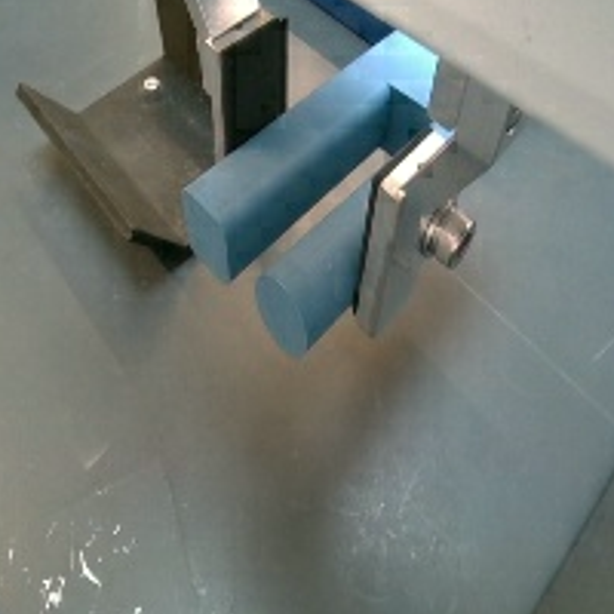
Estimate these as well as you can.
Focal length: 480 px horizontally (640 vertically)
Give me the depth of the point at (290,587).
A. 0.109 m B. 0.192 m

B

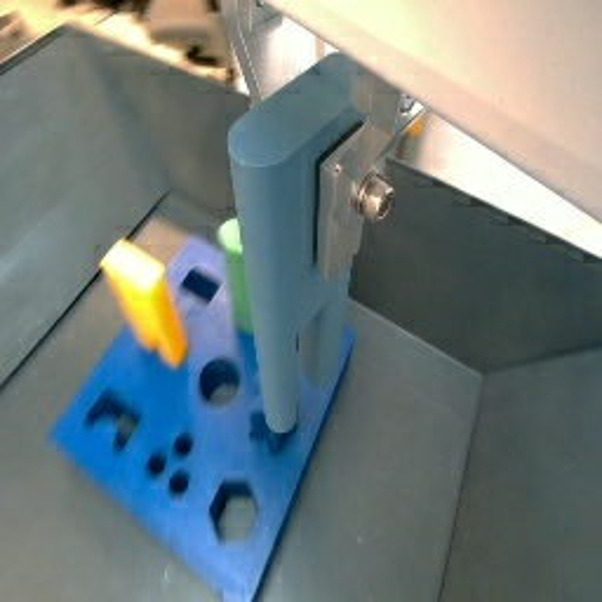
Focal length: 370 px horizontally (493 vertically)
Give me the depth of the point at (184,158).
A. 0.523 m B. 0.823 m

A

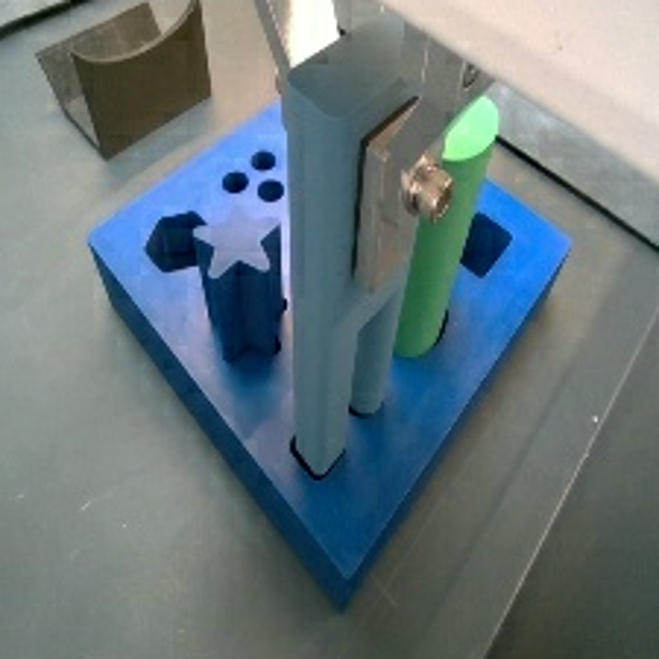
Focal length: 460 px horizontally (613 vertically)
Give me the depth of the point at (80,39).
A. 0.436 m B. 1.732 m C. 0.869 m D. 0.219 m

A

